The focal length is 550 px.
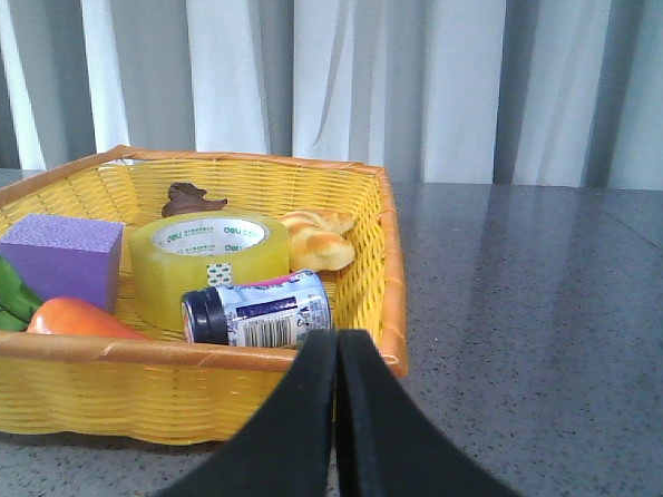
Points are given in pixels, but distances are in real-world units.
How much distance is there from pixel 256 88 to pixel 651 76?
518 millimetres

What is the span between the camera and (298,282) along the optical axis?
1.076 ft

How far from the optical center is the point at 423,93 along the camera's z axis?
2.429ft

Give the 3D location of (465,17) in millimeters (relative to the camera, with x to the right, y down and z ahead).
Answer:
(166, -287, 676)

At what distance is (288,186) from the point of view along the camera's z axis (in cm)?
57.8

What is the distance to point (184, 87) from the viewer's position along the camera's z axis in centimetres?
74.6

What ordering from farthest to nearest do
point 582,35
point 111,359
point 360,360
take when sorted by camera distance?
1. point 582,35
2. point 111,359
3. point 360,360

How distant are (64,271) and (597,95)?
690 millimetres

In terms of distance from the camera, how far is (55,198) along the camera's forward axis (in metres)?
0.453

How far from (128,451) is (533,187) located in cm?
63.6

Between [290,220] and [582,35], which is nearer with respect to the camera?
[290,220]

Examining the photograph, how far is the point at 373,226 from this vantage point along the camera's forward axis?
1.457 ft

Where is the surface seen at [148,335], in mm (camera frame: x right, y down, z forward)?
(-119, 57, 363)

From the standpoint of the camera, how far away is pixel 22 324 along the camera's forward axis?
0.306m

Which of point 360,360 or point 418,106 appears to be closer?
point 360,360

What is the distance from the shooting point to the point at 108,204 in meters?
0.523

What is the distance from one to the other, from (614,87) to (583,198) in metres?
0.170

